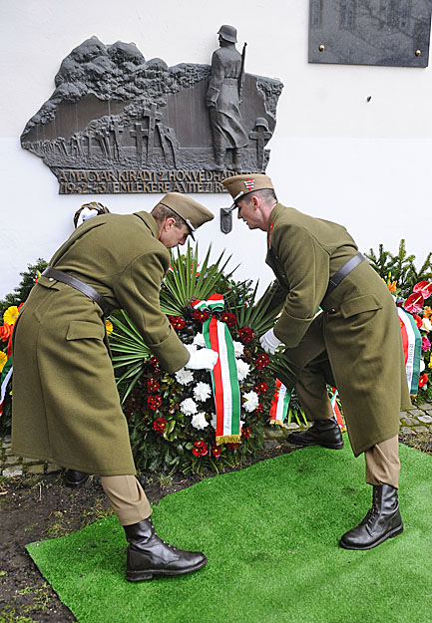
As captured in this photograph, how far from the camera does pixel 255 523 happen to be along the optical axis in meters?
2.89

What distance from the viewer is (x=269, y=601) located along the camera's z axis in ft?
7.55

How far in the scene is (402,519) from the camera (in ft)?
9.55

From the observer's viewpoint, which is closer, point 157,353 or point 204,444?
point 157,353

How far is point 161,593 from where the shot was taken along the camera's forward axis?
92.7 inches

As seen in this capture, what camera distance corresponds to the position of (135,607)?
2270mm

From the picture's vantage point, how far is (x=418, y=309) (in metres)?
4.56

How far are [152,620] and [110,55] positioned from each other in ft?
14.4

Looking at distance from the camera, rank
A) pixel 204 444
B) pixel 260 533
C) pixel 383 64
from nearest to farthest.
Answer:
pixel 260 533
pixel 204 444
pixel 383 64

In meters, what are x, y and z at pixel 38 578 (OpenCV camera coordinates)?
(-0.85, 1.27, 2.49)

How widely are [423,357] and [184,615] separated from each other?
3.49 m

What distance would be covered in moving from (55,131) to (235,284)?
219 cm

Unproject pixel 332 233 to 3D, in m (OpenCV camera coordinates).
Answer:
(0.65, -0.44, 2.92)

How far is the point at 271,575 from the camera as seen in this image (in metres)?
2.47

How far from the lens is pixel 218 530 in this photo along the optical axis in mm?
2820

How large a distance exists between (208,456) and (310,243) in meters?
1.60

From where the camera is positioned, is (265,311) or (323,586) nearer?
(323,586)

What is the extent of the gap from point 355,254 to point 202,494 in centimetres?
169

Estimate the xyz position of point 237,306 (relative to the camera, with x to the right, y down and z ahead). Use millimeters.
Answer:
(154, -35, 3650)

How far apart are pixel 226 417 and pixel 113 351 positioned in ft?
2.81

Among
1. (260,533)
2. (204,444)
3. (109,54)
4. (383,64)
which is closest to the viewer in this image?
(260,533)

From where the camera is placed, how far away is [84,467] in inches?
90.4

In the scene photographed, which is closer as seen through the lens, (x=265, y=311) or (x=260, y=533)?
(x=260, y=533)
